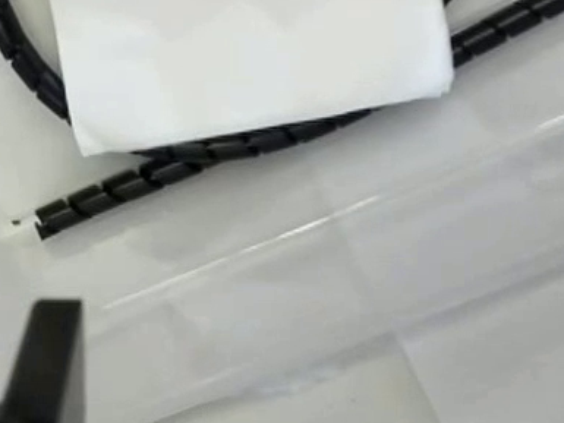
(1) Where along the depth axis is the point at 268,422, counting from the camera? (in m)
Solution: Around 0.432 meters
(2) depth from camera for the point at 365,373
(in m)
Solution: Around 0.426 meters
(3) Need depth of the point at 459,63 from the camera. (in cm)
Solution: Around 36.3 centimeters
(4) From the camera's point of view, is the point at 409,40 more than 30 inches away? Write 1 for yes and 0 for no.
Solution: 0
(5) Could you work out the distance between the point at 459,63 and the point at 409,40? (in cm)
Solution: Around 2.3 centimeters
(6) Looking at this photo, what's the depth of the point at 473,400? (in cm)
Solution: Around 43.8 centimeters
